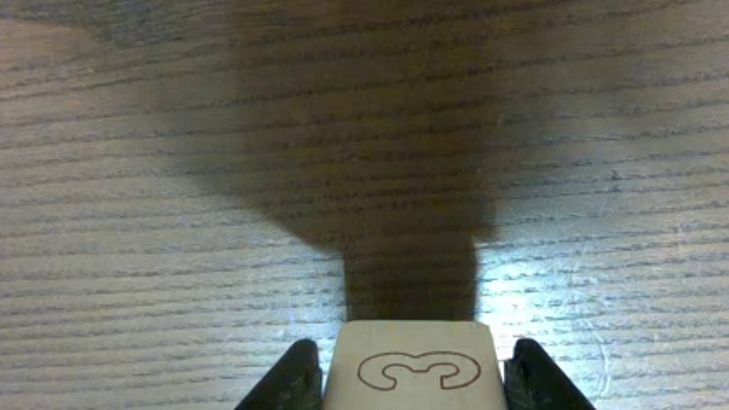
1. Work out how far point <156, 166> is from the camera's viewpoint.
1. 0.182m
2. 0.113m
2
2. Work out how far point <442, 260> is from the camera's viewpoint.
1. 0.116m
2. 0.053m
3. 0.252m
1
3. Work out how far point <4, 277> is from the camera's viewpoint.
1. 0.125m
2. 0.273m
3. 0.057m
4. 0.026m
1
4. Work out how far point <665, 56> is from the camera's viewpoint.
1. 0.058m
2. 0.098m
2
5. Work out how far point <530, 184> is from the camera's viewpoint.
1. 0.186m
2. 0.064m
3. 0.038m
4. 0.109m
4
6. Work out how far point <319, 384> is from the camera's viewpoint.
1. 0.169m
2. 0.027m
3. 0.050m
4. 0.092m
4
